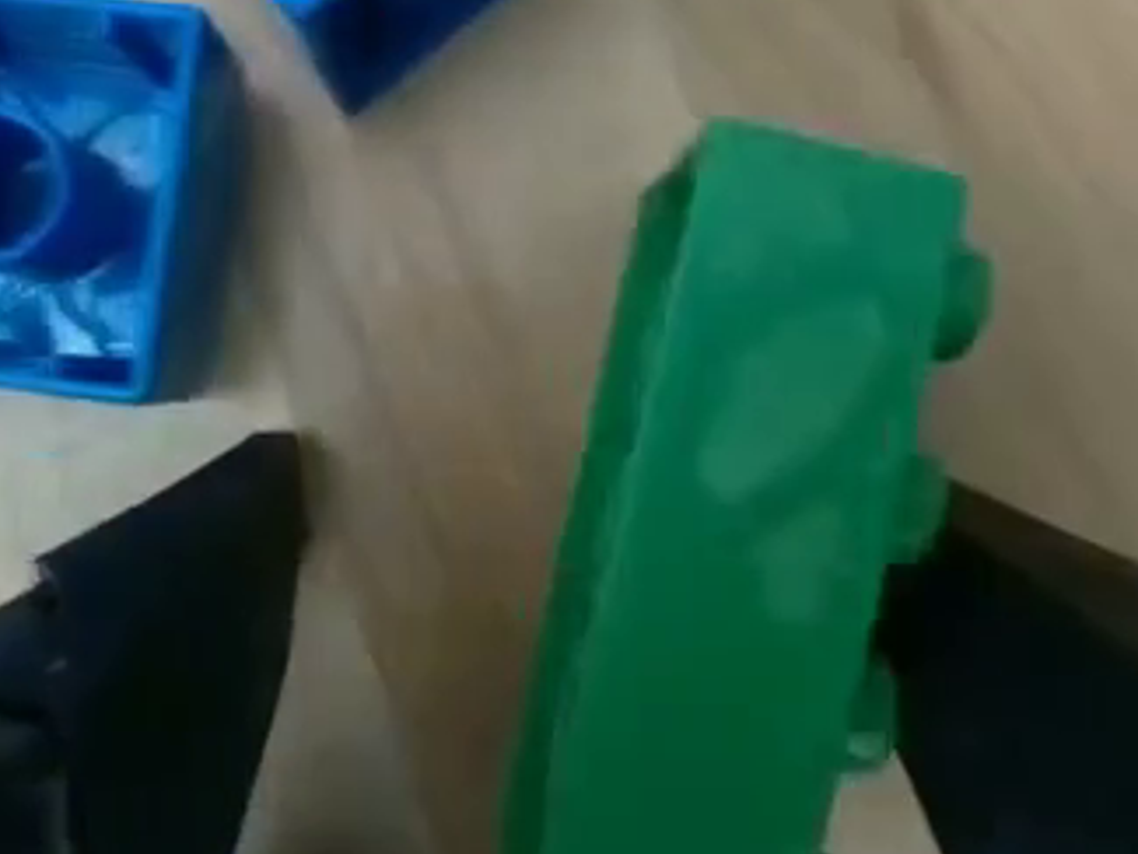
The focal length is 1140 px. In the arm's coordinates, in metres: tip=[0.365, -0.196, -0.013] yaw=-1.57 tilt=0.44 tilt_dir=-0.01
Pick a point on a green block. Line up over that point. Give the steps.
Green block: pixel (754, 509)
Where the gripper would land: (583, 505)
Error right in the picture: about 0.006 m
Error up in the picture: about 0.003 m
Picture right, in the arm's axes = (cos(yaw), sin(yaw)) = (cos(-1.57), sin(-1.57)) = (0.001, -1.000)
Picture up, in the arm's axes = (-sin(yaw), cos(yaw)) = (1.000, 0.001)
Move = error right * picture right + error up * picture up = 0.006 * (0.001, -1.000) + 0.003 * (1.000, 0.001) = (0.003, -0.006) m
New position = tip + move = (0.365, -0.196) + (0.003, -0.006) = (0.368, -0.202) m
Distance to move = sqrt(0.003^2 + (-0.006)^2) = 0.007 m
Lined up already (within 0.02 m)? 0.007 < 0.02, so yes
